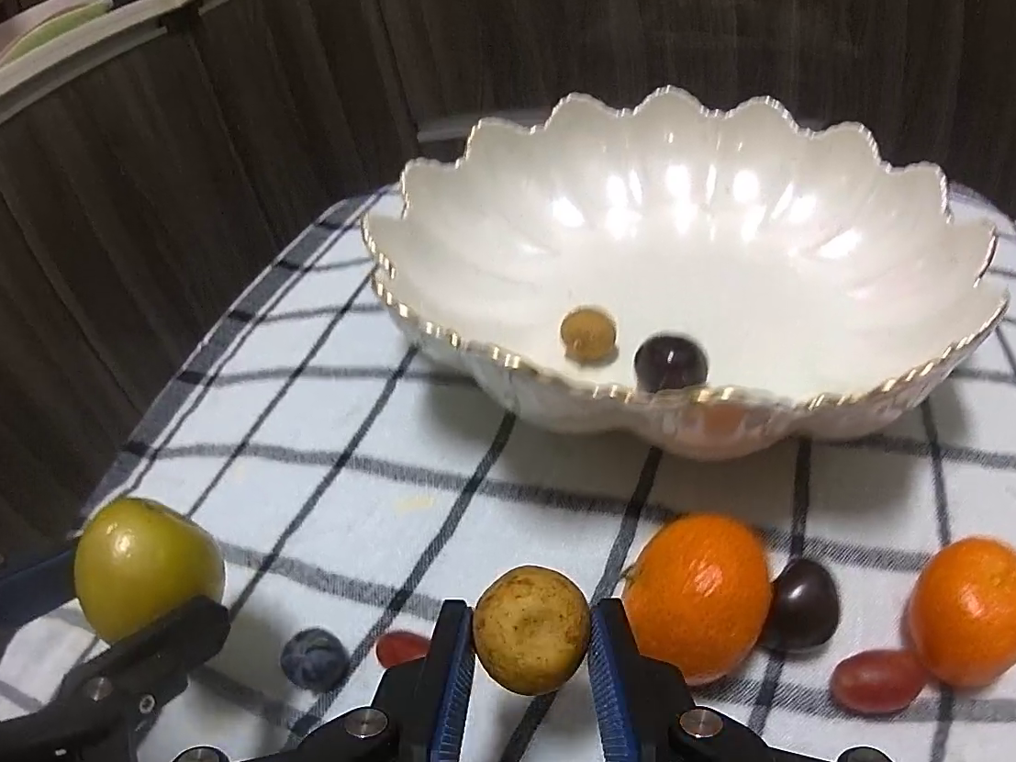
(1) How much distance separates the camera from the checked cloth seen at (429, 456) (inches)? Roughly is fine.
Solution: 9 inches
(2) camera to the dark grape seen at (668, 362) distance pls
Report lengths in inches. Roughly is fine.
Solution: 8 inches
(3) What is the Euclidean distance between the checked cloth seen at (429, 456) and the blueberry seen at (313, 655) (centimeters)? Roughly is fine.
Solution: 9 centimeters
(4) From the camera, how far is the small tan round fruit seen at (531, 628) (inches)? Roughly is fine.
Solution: 4 inches
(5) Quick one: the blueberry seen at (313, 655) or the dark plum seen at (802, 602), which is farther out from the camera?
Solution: the blueberry
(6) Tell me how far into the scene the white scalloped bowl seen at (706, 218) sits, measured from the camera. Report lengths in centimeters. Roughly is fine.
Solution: 30 centimeters
